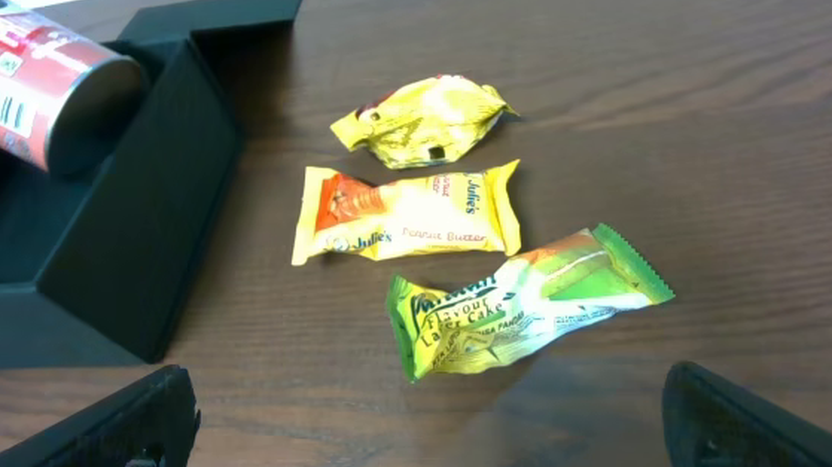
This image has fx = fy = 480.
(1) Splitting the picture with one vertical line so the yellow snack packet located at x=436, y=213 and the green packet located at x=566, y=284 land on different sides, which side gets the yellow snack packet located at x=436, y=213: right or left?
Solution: left
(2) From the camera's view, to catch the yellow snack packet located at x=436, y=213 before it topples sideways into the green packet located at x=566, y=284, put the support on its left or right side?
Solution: right
